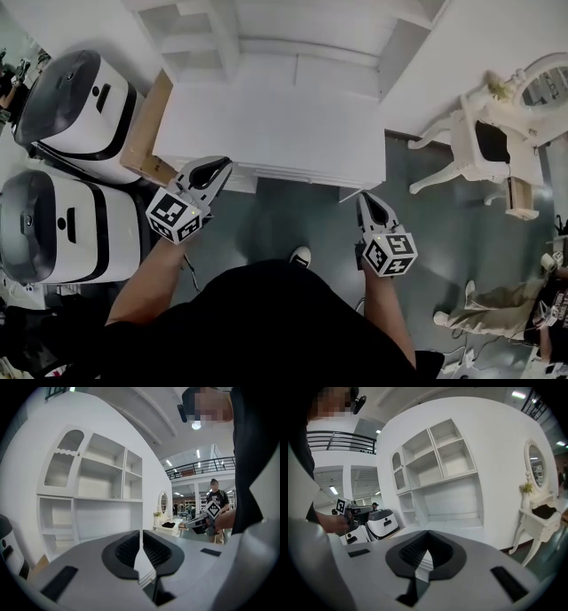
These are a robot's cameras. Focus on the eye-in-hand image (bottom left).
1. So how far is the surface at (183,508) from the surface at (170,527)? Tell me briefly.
Estimated: 5.82 m.
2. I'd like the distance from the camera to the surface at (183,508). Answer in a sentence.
Its depth is about 5.77 m.
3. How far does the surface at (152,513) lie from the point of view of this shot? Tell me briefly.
Depth: 1.36 m.
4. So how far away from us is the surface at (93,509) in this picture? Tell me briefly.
About 0.62 m from the camera.
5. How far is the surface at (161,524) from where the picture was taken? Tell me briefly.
Maybe 1.32 m.
